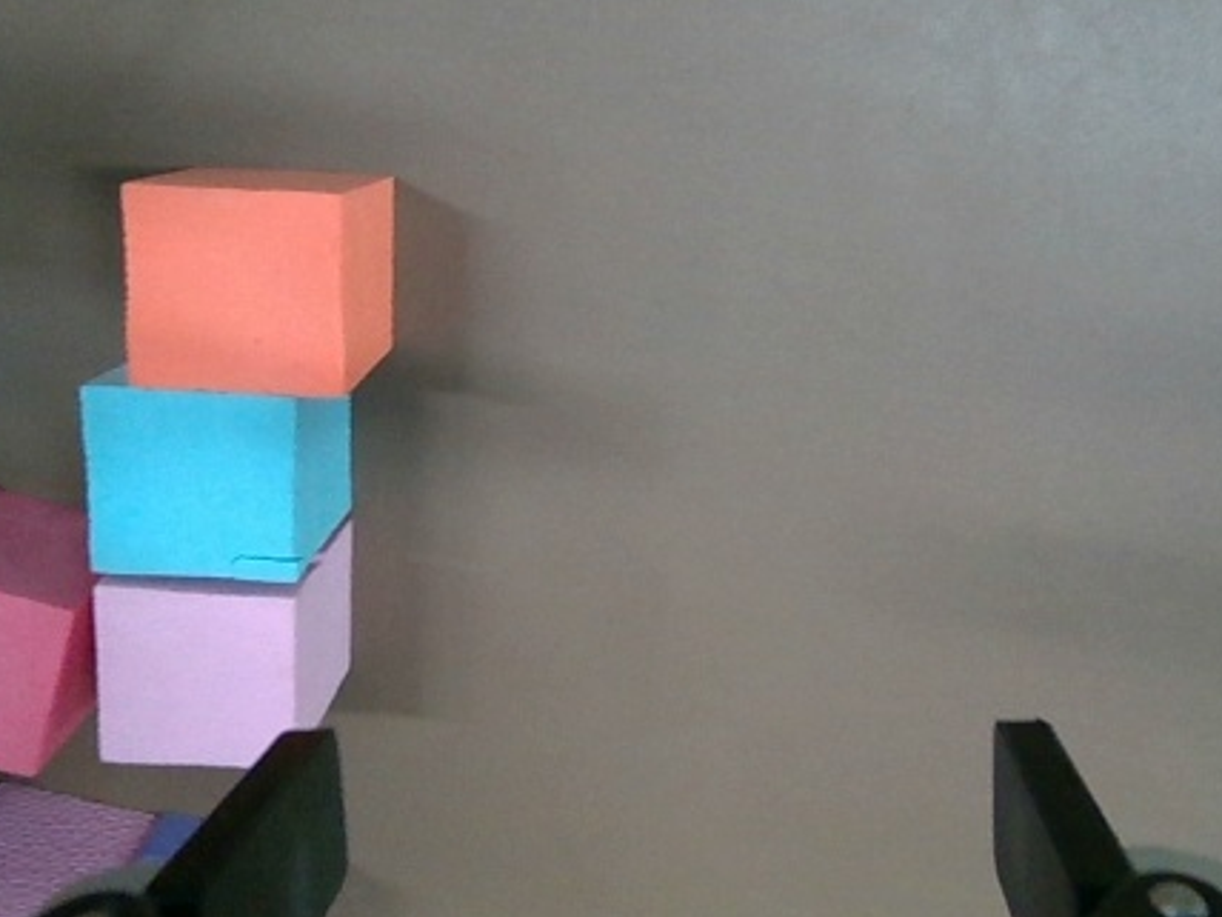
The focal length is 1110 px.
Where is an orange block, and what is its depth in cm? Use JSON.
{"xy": [258, 269], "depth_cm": 31.2}
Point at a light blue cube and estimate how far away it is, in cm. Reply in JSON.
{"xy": [212, 484], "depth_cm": 32.6}
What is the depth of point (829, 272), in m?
0.384
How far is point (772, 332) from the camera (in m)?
0.387
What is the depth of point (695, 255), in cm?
37.9
